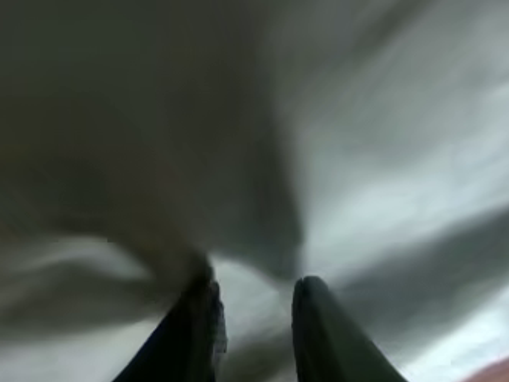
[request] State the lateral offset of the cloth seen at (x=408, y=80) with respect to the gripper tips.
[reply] The sideways correction needed to align the end effector with the cloth seen at (x=408, y=80) is 0.033 m right.
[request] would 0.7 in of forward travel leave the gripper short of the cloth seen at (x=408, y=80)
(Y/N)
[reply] Y
